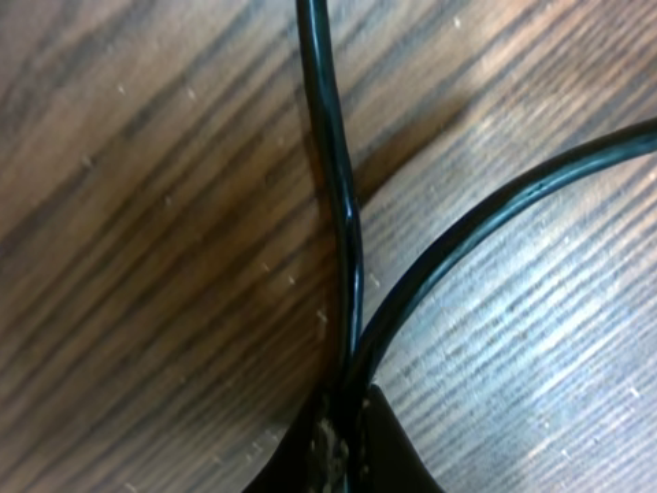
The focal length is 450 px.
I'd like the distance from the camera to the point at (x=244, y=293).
~8.8 centimeters.
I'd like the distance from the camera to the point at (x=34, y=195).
~8.0 centimeters.
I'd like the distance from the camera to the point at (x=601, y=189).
~8.5 centimeters.
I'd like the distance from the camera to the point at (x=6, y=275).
~8.5 centimeters.
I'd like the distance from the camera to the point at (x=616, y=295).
~9.2 centimeters.
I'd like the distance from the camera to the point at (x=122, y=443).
~9.7 centimeters.
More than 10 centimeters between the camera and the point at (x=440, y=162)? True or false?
False.
